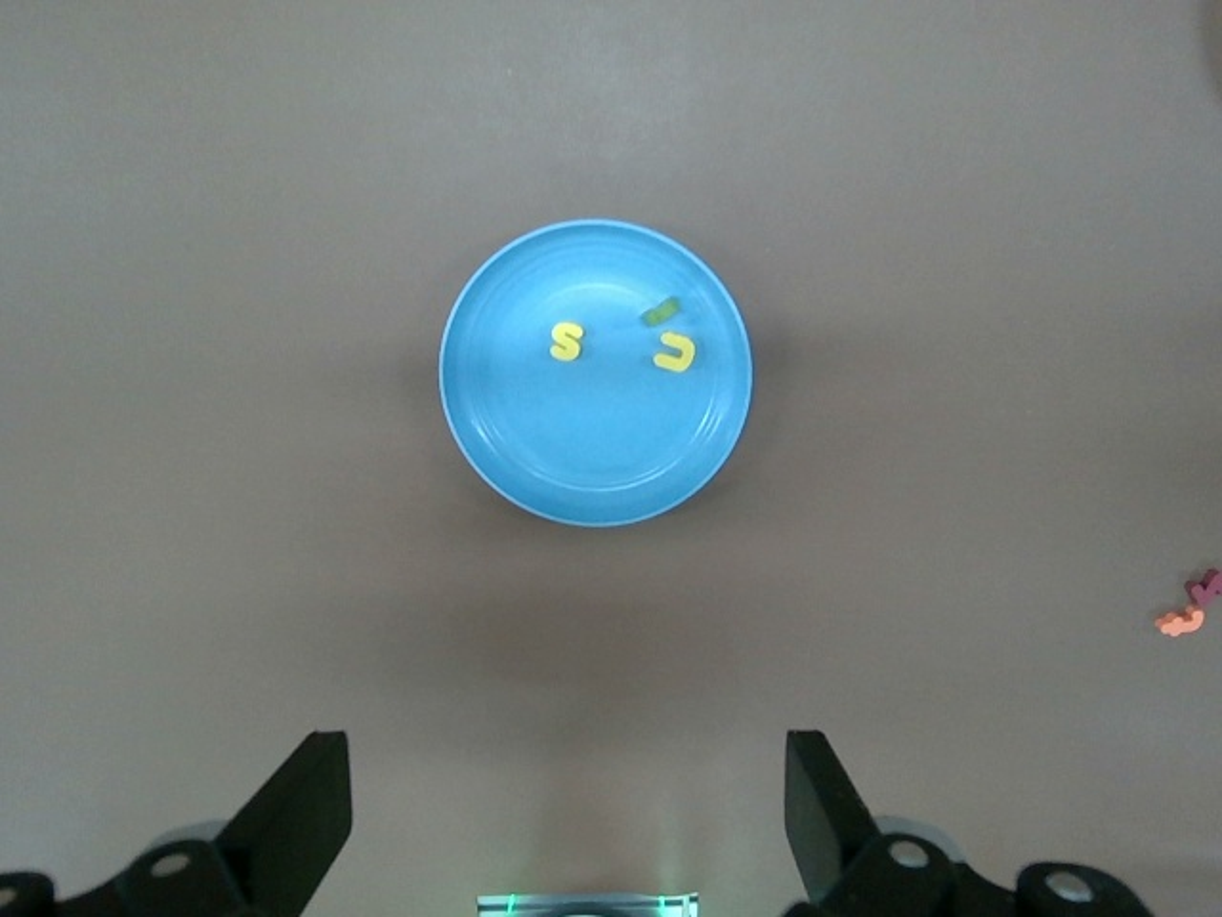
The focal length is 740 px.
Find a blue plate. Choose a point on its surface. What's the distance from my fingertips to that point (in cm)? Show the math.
Where the fingertips would meet: pixel (570, 746), depth: about 16.4 cm
Blue plate: pixel (592, 434), depth: about 49.7 cm
Forward = object depth - fingertip depth = 49.7 - 16.4 = 33.3 cm
Right of the fingertips: about -0.6 cm
Down from the fingertips: about -8.4 cm
Total distance = sqrt(forward^2 + right^2 + down^2) = sqrt(33.3^2 + (-0.6)^2 + (-8.4)^2) = 34.3 cm
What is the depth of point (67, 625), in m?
0.550
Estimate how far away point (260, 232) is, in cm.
45.8
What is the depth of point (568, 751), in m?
0.591
